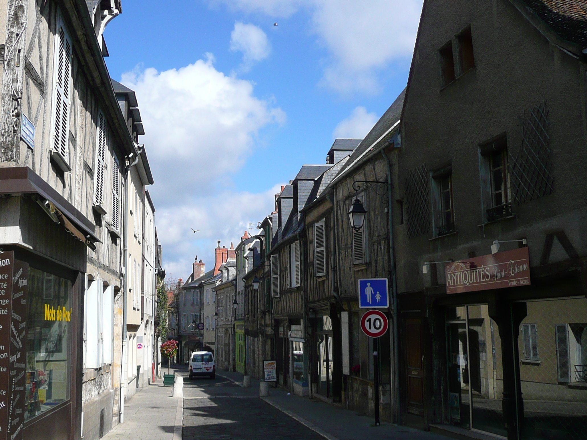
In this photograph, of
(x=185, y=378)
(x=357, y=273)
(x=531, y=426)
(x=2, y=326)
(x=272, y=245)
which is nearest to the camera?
(x=2, y=326)

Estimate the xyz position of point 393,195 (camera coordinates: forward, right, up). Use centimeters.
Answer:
(1523, 226, 57)

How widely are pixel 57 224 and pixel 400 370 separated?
30.9ft

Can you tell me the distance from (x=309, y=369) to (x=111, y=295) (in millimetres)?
12444

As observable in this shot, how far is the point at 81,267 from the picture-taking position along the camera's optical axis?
10012mm

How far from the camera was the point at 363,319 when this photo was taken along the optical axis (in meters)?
13.5

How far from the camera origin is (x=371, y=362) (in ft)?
55.3

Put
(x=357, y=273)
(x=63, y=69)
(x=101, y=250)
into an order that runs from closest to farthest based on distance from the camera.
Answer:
(x=63, y=69) < (x=101, y=250) < (x=357, y=273)

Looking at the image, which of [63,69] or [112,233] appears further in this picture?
[112,233]

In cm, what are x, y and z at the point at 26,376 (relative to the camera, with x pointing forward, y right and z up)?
(706, -298, -175)

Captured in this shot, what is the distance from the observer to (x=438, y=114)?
13096 millimetres

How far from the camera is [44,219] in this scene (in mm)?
7601

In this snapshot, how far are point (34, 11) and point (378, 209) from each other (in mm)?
10443

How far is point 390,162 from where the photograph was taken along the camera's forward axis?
1538 cm

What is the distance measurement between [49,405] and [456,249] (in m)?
7.57

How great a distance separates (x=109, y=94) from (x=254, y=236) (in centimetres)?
2858

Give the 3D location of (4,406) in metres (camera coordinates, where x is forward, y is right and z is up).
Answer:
(6.27, -2.87, -1.86)

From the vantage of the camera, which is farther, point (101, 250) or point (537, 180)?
point (101, 250)

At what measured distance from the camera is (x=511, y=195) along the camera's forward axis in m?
10.6

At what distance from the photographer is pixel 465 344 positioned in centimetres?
1251

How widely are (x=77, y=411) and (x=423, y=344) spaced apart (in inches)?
280

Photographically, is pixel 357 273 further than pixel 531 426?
Yes

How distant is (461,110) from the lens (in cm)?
1220
